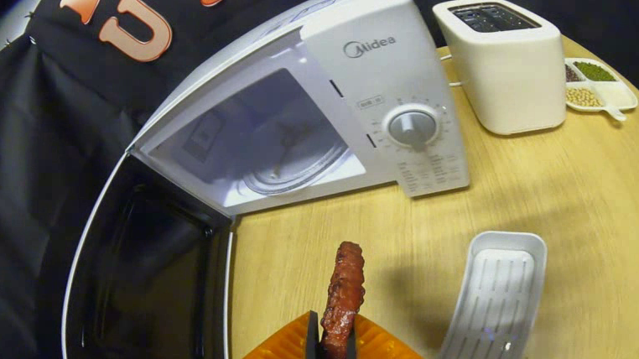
Operator: Find a white toaster. Give the pixel, then the depth in centimeters.
Robot: (509, 67), 21 cm
Operator: Give a pixel on a microwave, and its distance along the optical axis in centimeters.
Robot: (362, 92), 20 cm
Operator: The spot at (203, 82) is how far from the spot at (537, 130) in centimeters? A rough figure will do.
Robot: 40 cm
Operator: What's the range from the camera to the white ribbed tray in centimeters? A rough figure will do.
Robot: 19 cm
